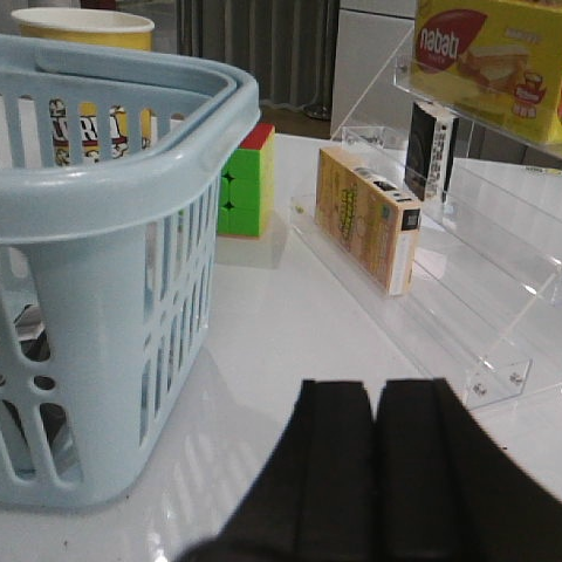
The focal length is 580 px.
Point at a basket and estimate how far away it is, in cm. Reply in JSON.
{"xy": [100, 234], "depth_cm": 18.6}
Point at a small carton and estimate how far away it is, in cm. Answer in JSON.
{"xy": [365, 216], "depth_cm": 49.9}
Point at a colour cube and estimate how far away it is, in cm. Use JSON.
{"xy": [248, 180], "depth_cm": 53.9}
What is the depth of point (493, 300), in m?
0.52
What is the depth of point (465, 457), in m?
0.09
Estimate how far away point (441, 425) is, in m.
0.10
